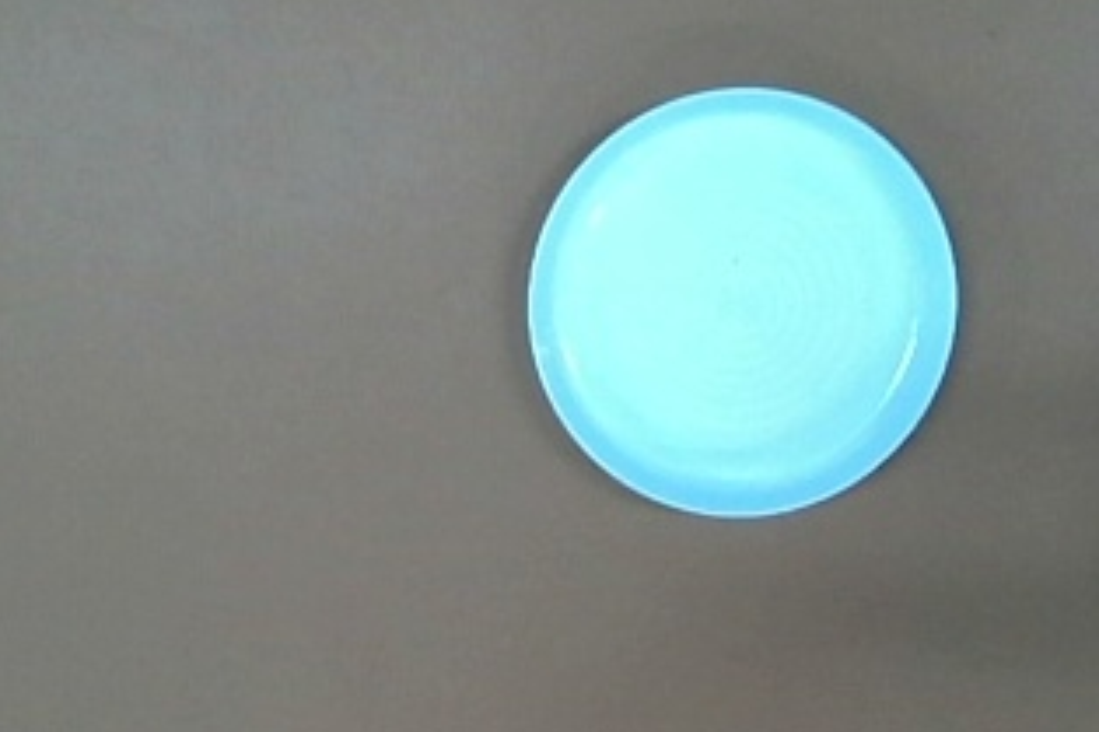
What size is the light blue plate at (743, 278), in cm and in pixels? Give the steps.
True span: about 18.6 cm
Edges: (590, 454), (895, 149)
Apparent span = sqrt((895 - 590)^2 + (454 - 149)^2) = 431 px
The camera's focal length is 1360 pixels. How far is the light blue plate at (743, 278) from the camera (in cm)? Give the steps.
Depth = focal length * true span / apparent span = 1360 * 18.6 / 431 = 58.7 cm
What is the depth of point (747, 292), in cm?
60.6
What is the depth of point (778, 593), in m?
0.634
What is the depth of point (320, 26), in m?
0.601
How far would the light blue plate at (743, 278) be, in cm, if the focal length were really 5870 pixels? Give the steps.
Depth = focal length * true span / apparent span = 5870 * 18.6 / 431 = 253.3 cm
